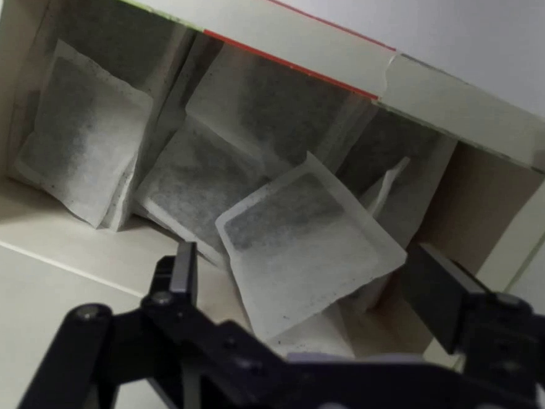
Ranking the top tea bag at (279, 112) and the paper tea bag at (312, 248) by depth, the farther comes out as the top tea bag.
